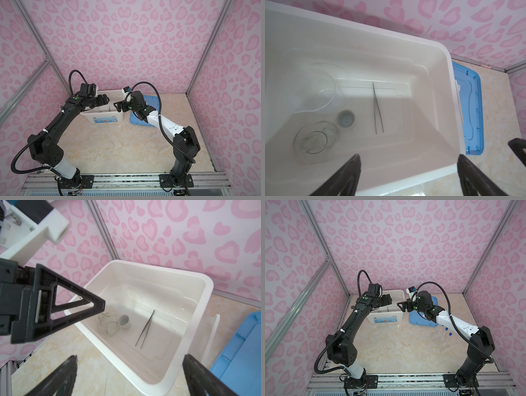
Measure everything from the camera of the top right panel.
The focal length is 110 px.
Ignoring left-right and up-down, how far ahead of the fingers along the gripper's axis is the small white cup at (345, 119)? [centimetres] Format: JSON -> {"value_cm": 15.6}
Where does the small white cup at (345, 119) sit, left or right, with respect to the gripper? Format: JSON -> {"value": "left"}
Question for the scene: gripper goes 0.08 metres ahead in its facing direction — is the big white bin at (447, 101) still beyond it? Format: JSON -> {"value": true}
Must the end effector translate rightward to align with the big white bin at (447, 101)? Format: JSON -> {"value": true}
